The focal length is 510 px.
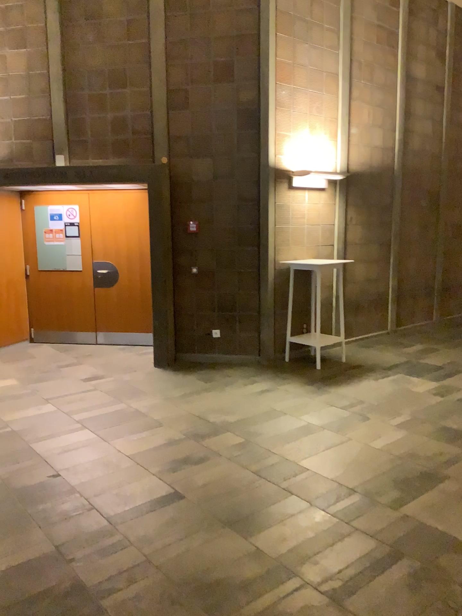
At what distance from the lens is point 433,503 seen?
2.86 meters

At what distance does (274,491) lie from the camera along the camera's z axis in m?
3.01

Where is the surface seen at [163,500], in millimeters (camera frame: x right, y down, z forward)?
(-377, 1131, 2906)

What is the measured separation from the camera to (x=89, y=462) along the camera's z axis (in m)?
3.38

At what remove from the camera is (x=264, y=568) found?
7.61 feet

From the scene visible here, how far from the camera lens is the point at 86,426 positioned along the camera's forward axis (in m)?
4.00

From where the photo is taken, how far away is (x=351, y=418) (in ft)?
13.6

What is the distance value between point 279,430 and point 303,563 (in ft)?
5.15

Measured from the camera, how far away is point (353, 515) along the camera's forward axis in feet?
8.99

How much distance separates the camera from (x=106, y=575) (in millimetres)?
2279

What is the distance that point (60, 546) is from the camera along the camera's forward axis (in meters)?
2.49

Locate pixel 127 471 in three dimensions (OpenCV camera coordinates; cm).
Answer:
(-65, 108, 325)

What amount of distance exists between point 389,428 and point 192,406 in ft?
5.36

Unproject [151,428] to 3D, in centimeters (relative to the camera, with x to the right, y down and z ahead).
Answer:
(-61, 98, 395)

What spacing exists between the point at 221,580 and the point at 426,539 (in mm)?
1047
